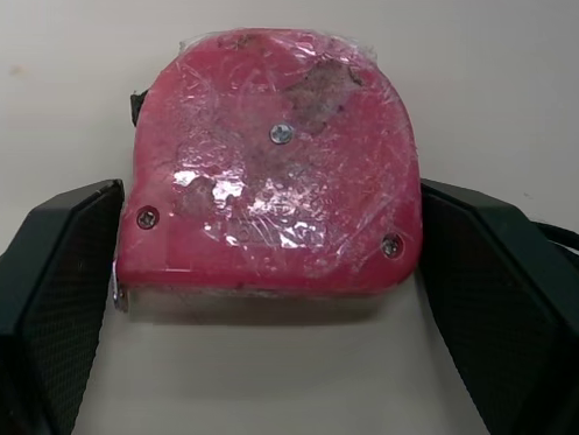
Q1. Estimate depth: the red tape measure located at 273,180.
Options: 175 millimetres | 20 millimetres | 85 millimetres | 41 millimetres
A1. 85 millimetres

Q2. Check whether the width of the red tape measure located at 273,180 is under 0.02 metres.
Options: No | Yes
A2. No

